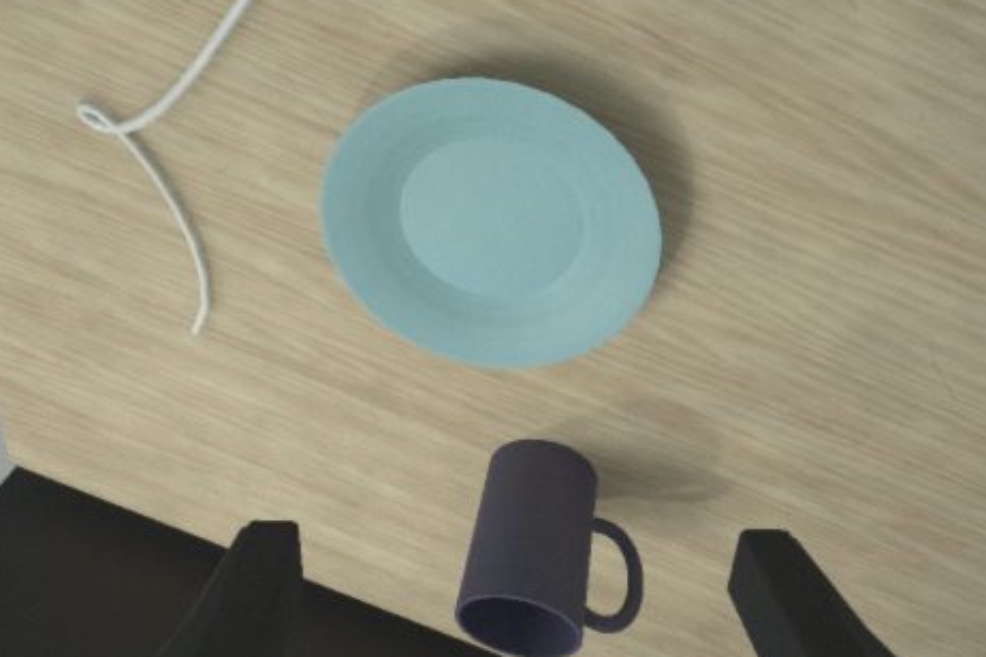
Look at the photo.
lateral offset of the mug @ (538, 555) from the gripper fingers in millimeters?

39 right

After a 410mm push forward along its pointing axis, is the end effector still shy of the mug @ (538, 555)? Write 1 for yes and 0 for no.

0

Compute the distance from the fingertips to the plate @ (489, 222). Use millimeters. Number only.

264

